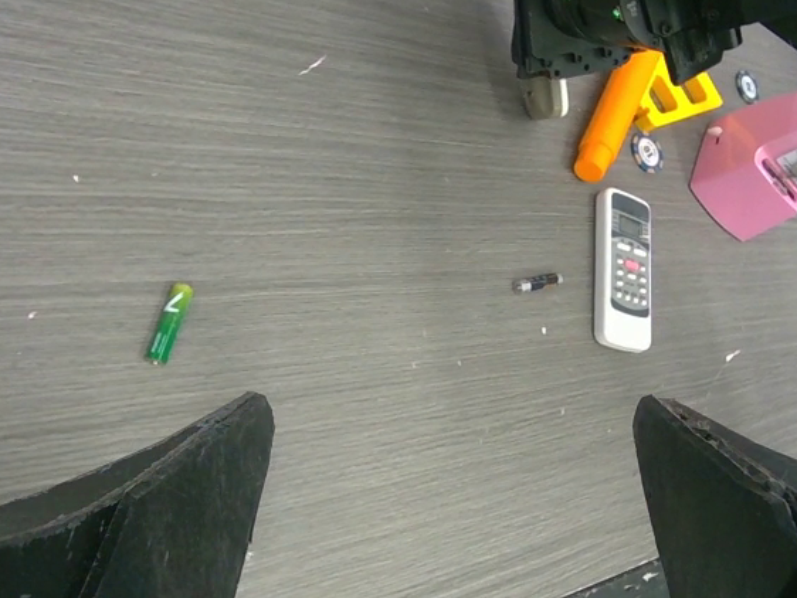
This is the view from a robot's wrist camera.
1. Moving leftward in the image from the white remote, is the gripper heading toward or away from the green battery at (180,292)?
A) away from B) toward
B
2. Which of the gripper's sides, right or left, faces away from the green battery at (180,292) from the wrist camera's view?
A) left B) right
B
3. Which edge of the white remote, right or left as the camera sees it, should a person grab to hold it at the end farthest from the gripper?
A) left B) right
B
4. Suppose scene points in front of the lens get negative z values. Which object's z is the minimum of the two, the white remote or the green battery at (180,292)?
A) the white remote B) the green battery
A
